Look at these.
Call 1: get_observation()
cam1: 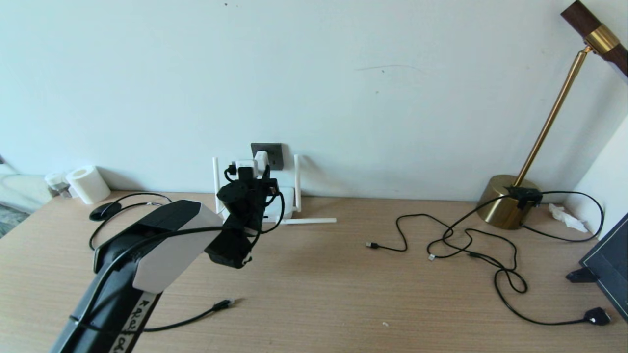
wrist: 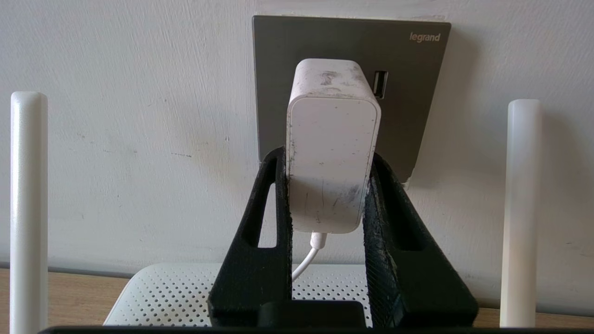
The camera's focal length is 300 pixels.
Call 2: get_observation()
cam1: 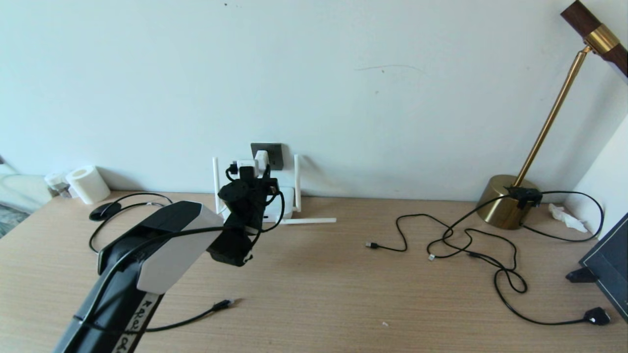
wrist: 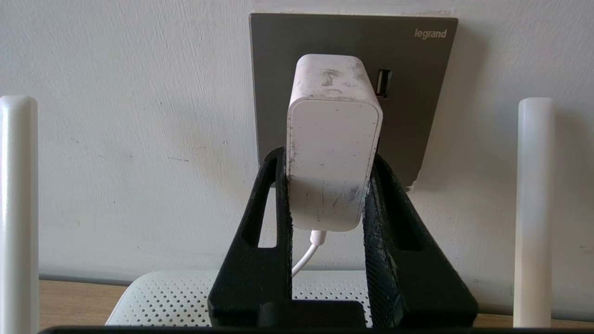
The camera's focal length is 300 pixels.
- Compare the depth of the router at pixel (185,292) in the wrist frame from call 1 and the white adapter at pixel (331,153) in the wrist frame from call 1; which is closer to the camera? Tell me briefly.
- The white adapter, it seems.
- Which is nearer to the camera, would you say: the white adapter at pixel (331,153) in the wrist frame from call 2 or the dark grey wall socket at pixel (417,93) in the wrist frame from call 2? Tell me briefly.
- That would be the white adapter.
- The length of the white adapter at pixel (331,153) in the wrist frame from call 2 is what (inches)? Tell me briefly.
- Around 2.9 inches, longest side.
